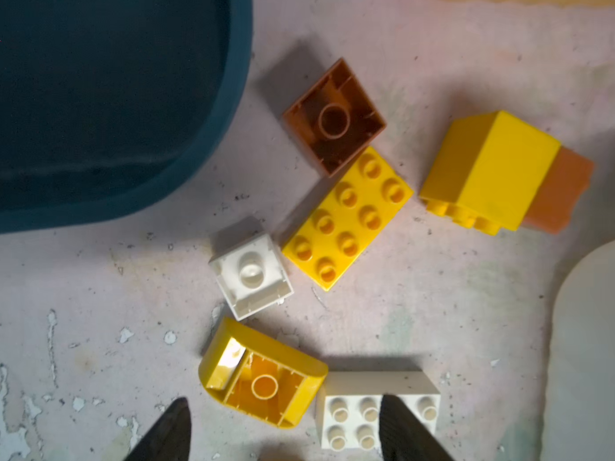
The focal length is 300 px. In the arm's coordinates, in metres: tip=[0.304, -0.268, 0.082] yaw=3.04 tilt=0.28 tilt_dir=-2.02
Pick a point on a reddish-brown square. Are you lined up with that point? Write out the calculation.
Reddish-brown square: pixel (332, 116)
Going straight down, the gripper lands at: (269, 304)
Offset right in the picture ≈ 0.026 m
Offset up in the picture ≈ 0.088 m
Picture right, in the arm's axes = (cos(yaw), sin(yaw)) = (cos(3.04), sin(3.04)) = (-0.995, 0.101)
Picture up, in the arm's axes = (-sin(yaw), cos(yaw)) = (-0.101, -0.995)
Move = offset right × picture right + offset up × picture up = 0.026 × (-0.995, 0.101) + 0.088 × (-0.101, -0.995) = (-0.035, -0.085) m
Target = tip + move = (0.304, -0.268) + (-0.035, -0.085) = (0.269, -0.353) m
Length of the move = √((-0.035)² + (-0.085)²) = 0.092 m
Lined up (within 0.02 m)? 0.092 ≥ 0.02, so no
